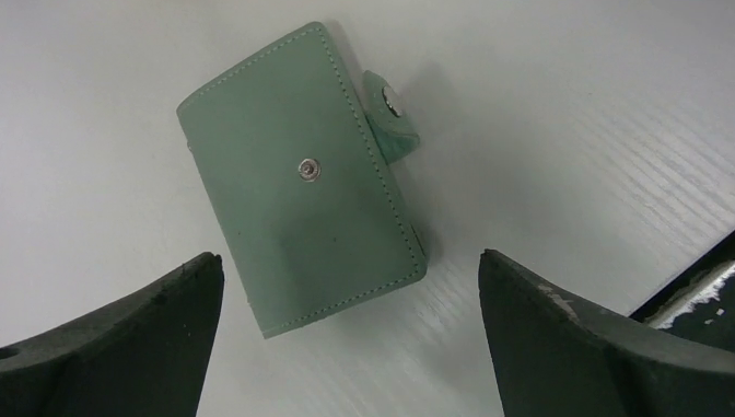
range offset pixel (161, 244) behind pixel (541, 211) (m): 0.065
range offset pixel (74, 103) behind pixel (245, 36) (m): 0.043
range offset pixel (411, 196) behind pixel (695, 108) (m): 0.034
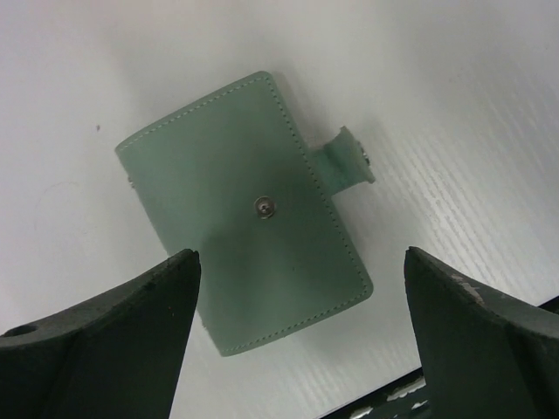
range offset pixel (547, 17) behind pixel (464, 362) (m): 0.054
